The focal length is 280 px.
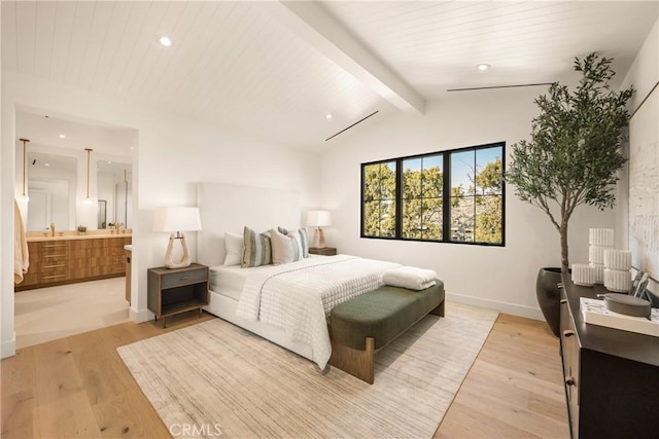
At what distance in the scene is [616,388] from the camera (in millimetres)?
1023

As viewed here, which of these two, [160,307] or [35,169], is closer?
[160,307]

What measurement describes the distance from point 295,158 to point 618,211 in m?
4.46

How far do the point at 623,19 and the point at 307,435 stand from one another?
353 centimetres

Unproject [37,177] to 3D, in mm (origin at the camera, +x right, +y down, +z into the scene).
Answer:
(-5187, -750, 4898)

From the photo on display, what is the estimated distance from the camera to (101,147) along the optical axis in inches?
205

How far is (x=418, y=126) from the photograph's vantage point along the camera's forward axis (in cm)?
434

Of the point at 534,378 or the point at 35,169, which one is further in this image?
the point at 35,169

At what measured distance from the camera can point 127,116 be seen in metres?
3.15

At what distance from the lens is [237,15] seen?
2.33 meters

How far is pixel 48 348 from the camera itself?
2.61 meters

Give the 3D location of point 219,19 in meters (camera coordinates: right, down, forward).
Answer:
(-0.93, -1.70, 2.34)

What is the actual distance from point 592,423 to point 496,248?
295cm

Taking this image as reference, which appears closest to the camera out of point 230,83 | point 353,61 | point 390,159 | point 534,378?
point 534,378

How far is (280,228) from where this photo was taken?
4250 millimetres

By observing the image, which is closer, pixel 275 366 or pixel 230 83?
pixel 275 366

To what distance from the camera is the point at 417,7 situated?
7.13ft

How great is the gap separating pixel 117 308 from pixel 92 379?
6.20 ft

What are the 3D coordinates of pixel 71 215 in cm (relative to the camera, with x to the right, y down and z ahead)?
(-493, -8, 527)

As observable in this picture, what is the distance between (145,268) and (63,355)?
1.06 m

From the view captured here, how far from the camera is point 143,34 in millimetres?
2355

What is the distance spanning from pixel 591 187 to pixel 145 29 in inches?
164

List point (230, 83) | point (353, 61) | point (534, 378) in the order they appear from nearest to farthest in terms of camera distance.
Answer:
point (534, 378)
point (353, 61)
point (230, 83)
